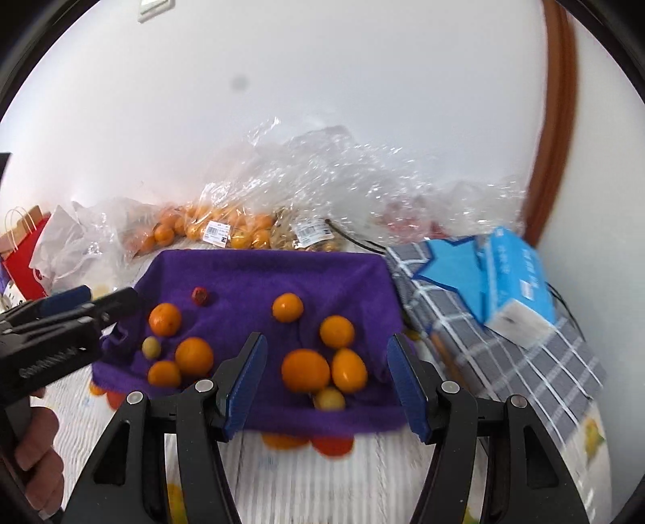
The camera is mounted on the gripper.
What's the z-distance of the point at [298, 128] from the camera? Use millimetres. 368mm
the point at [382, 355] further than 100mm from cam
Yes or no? Yes
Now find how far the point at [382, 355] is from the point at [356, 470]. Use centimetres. 11.0cm
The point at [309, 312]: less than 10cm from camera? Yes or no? No
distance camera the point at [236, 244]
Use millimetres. 364mm
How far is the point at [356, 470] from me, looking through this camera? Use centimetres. 16.1cm
